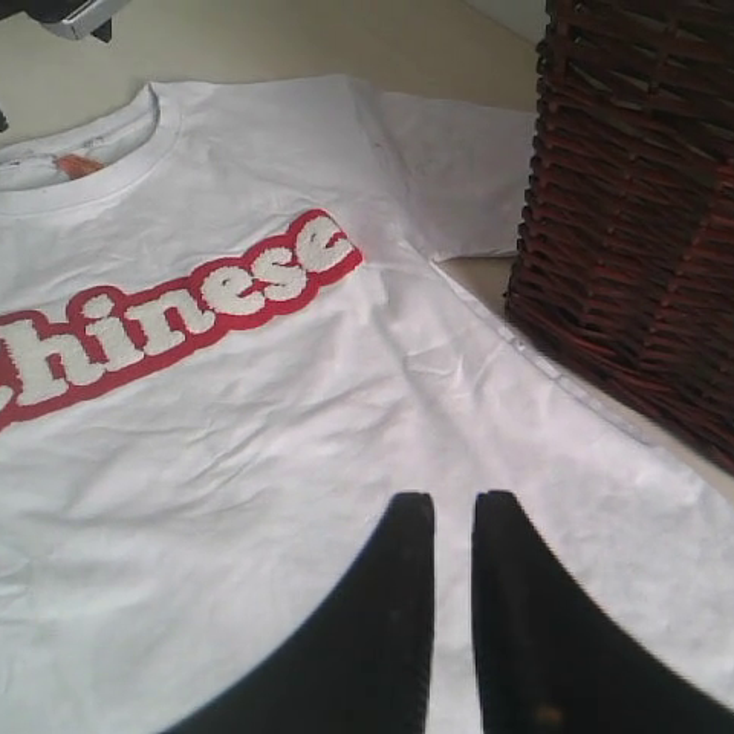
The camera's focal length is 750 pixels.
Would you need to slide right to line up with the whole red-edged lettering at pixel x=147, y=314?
No.
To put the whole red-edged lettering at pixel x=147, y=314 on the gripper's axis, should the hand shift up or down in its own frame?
Down.
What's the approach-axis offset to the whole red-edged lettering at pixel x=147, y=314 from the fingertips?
0.381 meters.
